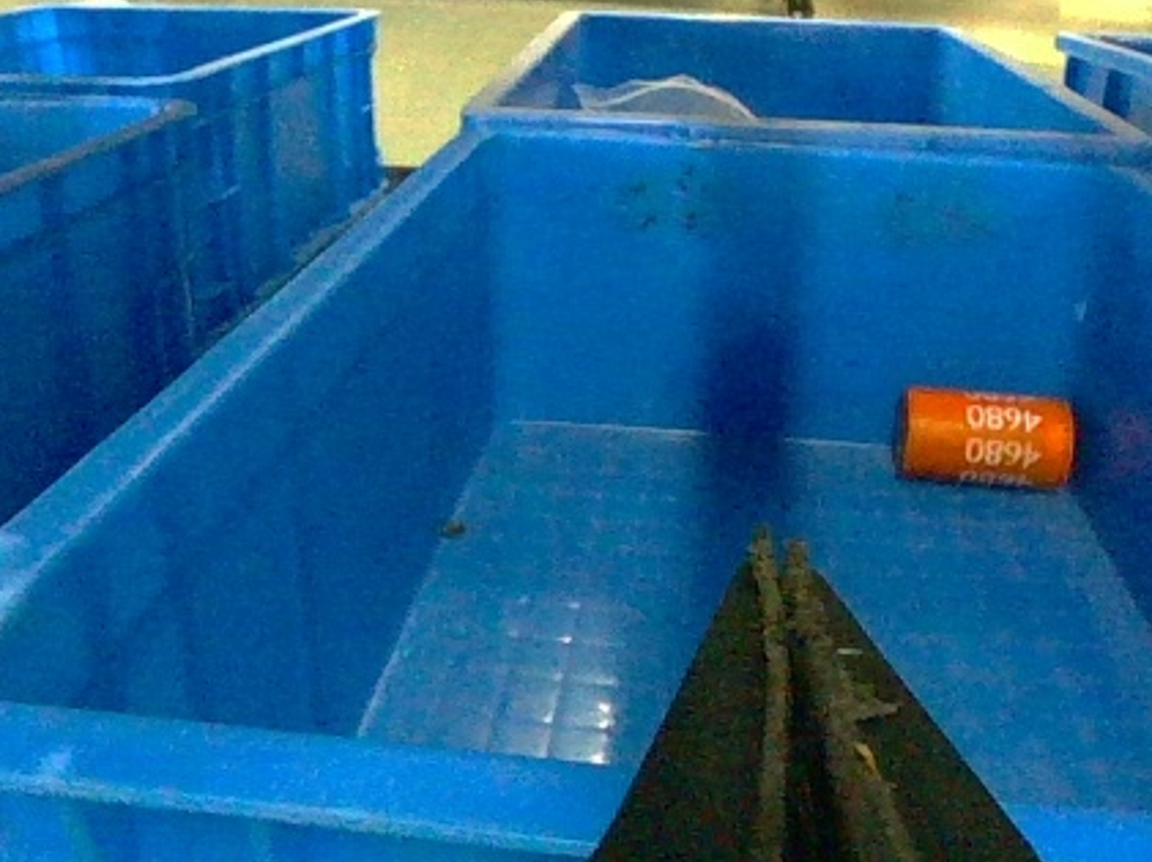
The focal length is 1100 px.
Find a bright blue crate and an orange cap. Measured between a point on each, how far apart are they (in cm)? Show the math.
Bright blue crate: at (223, 699), depth ≈ 25.8 cm
Orange cap: at (994, 439), depth ≈ 51.9 cm
Gap across the image ≈ 26.8 cm
Depth gap = 51.9 - 25.8 = 26.1 cm
Straight-line distance = sqrt(gap across the image^2 + depth gap^2) = sqrt(26.8^2 + 26.1^2) = 37.4 cm
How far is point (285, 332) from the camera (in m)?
0.288
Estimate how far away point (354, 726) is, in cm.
37.0
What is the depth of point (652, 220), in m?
0.533
